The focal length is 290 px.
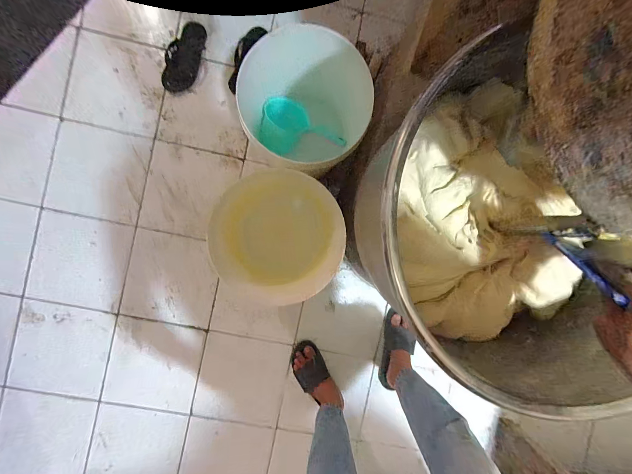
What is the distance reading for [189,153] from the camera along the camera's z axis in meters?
0.945

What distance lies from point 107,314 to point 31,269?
11.10 inches

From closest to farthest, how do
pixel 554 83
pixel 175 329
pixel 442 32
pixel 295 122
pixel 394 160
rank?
pixel 554 83 → pixel 394 160 → pixel 442 32 → pixel 295 122 → pixel 175 329

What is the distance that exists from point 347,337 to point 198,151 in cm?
82.2

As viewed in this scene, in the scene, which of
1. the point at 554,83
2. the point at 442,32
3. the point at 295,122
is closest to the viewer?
the point at 554,83

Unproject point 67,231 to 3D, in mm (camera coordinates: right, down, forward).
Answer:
(-797, -18, 929)

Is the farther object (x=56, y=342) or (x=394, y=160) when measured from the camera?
(x=56, y=342)

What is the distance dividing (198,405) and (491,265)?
3.330 feet

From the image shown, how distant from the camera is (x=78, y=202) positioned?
92.2cm

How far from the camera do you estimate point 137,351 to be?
96.4 centimetres

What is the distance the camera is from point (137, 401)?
3.245 ft

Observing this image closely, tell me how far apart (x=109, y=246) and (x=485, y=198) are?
106.5 centimetres

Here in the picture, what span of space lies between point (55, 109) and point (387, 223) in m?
1.105

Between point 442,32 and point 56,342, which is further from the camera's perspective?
point 56,342

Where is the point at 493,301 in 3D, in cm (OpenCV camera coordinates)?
(31.8, 11.6, 52.1)

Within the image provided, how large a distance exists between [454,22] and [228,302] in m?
0.940

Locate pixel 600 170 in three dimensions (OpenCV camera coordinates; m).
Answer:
(0.240, -0.056, 0.245)

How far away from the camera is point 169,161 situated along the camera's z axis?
0.936m

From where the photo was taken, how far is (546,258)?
0.487 meters

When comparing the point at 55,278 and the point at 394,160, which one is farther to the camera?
the point at 55,278

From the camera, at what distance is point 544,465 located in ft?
2.978

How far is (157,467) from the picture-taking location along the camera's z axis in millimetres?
1039

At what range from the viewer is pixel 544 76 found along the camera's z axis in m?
0.261
